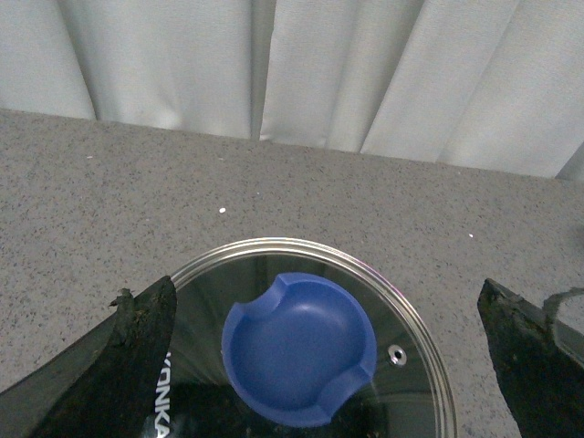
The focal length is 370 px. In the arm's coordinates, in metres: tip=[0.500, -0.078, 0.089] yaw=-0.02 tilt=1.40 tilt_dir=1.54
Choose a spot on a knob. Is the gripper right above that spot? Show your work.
Knob: pixel (300, 347)
Spot straight below the gripper: (301, 380)
Offset right in the picture ≈ 0.000 m
Offset up in the picture ≈ 0.012 m
Picture right, in the arm's axes = (cos(yaw), sin(yaw)) = (cos(-0.02), sin(-0.02)) = (1.000, -0.020)
Picture up, in the arm's axes = (-sin(yaw), cos(yaw)) = (0.020, 1.000)
Move = offset right × picture right + offset up × picture up = 0.000 × (1.000, -0.020) + 0.012 × (0.020, 1.000) = (0.000, 0.012) m
Target = tip + move = (0.500, -0.078) + (0.000, 0.012) = (0.500, -0.066) m
Distance to move = √(0.000² + 0.012²) = 0.012 m
Lined up (within 0.02 m)? 0.012 < 0.02, so yes
